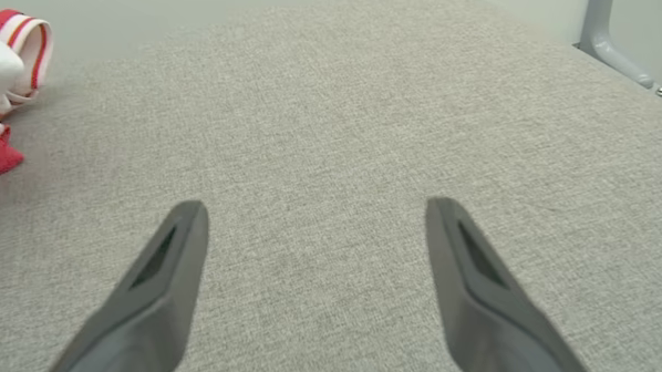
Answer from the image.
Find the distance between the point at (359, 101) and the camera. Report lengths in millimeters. about 321 mm
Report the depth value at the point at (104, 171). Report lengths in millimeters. about 277 mm
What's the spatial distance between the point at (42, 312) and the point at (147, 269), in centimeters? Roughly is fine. about 15 cm
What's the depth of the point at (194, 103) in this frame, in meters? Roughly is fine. about 0.33 m
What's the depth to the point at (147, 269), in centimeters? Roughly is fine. about 9 cm
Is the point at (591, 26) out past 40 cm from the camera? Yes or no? yes
